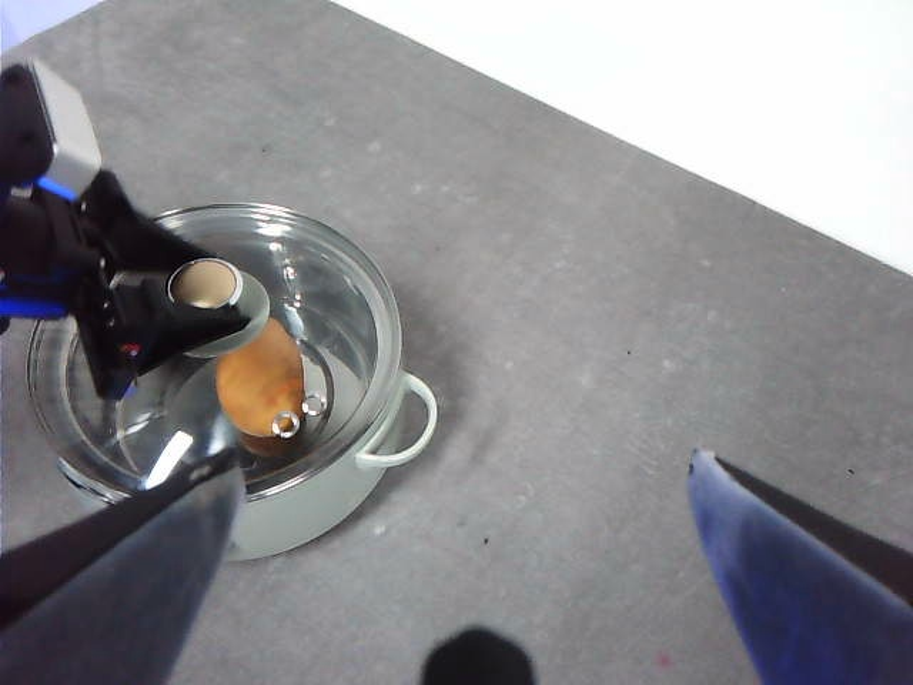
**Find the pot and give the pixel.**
(320, 498)

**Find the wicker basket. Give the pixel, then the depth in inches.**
not visible

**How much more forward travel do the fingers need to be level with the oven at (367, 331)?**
not in the image

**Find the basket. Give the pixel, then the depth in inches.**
not visible

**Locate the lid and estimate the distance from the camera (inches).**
(335, 294), 19.8 inches

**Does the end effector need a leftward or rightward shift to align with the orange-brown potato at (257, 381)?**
left

